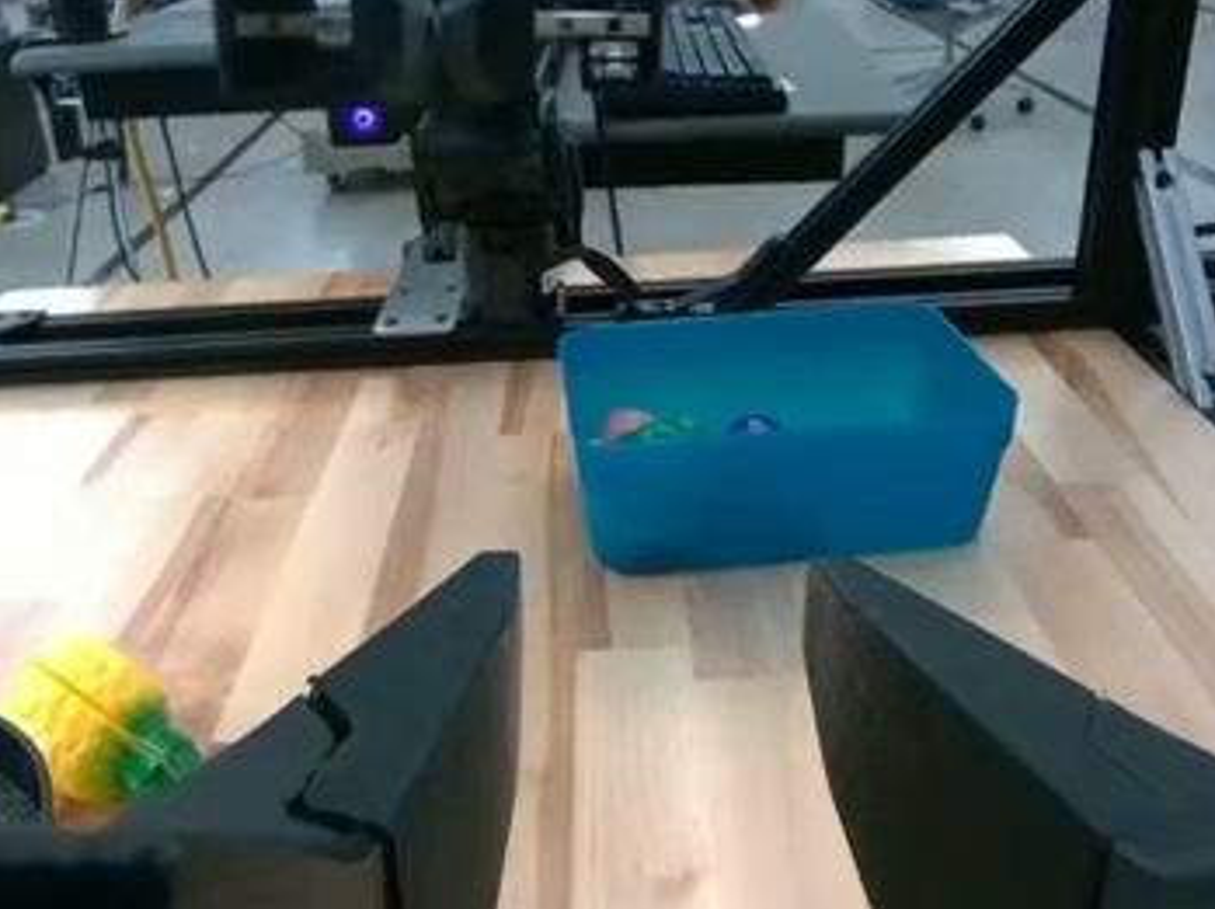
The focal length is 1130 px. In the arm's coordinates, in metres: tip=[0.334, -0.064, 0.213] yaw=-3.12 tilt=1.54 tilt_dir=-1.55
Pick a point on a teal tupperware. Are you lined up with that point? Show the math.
Teal tupperware: pixel (785, 464)
Where the gripper would land if lowered vertically: below the image
Gap right in the image ≈ 0.090 m
Gap up in the image ≈ 0.394 m
Image right, in the arm's axes = (cos(yaw), sin(yaw)) = (cos(-3.12), sin(-3.12)) = (-1.000, -0.022)
Image up, in the arm's axes = (-sin(yaw), cos(yaw)) = (0.022, -1.000)
Move = gap right × image right + gap up × image up = 0.090 × (-1.000, -0.022) + 0.394 × (0.022, -1.000) = (-0.081, -0.396) m
Target = tip + move = (0.334, -0.064) + (-0.081, -0.396) = (0.253, -0.460) m
Distance to move = √((-0.081)² + (-0.396)²) = 0.404 m
Lined up (within 0.02 m)? 0.404 ≥ 0.02, so no
